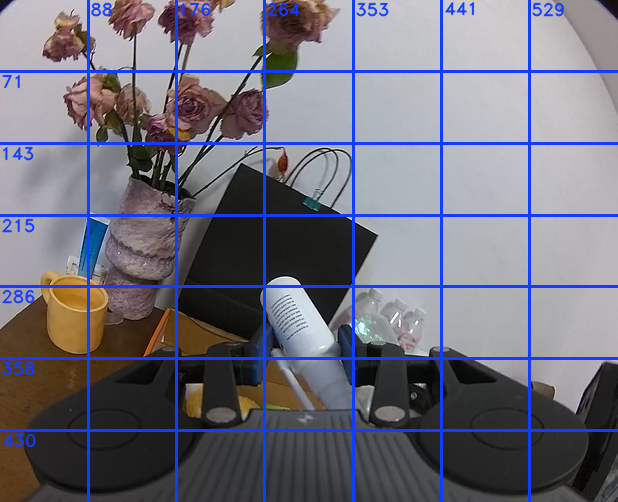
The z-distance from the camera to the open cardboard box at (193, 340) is 439mm.
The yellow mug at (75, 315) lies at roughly 274mm from the camera.
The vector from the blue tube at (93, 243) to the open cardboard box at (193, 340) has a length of 247mm.
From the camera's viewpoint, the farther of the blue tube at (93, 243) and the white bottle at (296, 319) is the blue tube.
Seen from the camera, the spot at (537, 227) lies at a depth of 699mm.
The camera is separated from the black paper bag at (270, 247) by 445mm.
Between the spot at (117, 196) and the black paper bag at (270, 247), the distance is 336mm.
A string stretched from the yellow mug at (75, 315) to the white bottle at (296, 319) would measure 317mm.
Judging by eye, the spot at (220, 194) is 513mm from the camera.
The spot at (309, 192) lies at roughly 546mm from the camera.
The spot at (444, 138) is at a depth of 566mm.
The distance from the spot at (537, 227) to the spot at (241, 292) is 893mm.
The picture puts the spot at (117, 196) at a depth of 471mm.
